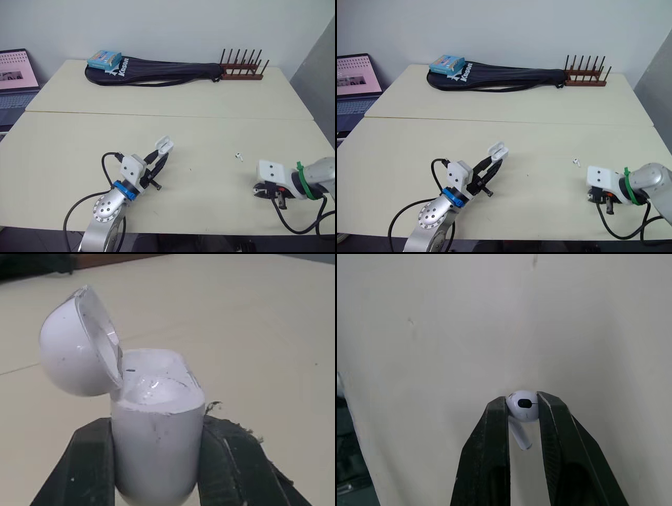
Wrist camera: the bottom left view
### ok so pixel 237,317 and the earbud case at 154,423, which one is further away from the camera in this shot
For pixel 237,317 versus the earbud case at 154,423, the deeper object is pixel 237,317.

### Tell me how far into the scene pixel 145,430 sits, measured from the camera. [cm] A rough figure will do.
Along the camera's viewing axis, pixel 145,430 is 8 cm out.

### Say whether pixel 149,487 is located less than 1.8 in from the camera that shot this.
No

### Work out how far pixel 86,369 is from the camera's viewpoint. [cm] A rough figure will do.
The range from the camera to pixel 86,369 is 8 cm.

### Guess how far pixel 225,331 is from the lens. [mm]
In camera coordinates, pixel 225,331 has a depth of 384 mm.

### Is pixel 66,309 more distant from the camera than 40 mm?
Yes

